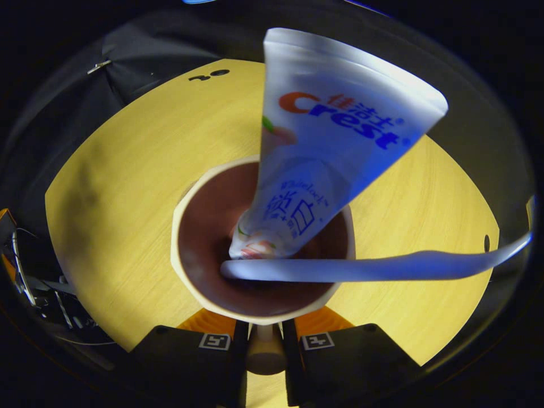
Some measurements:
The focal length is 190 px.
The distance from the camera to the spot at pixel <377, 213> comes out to 21.3 cm.
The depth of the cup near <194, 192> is 8.3 cm.
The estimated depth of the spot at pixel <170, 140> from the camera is 25.9 cm.
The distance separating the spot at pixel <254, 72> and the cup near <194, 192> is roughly 47.3 cm.
